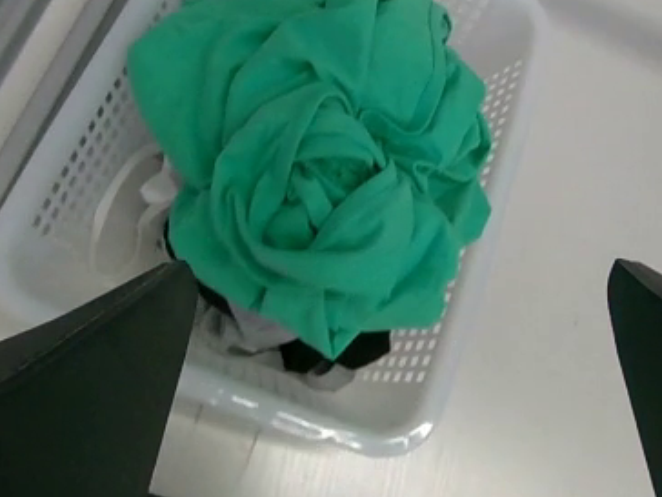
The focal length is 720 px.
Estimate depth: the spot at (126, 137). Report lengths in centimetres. Its depth is about 48.1 centimetres.
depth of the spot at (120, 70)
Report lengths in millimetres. It's about 441 millimetres away.
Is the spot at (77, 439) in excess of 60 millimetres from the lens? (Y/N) Y
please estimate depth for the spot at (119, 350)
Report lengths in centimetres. It's 11.6 centimetres away.
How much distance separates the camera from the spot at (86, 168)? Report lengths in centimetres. It's roughly 45.0 centimetres from the lens.
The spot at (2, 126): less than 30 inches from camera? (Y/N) Y
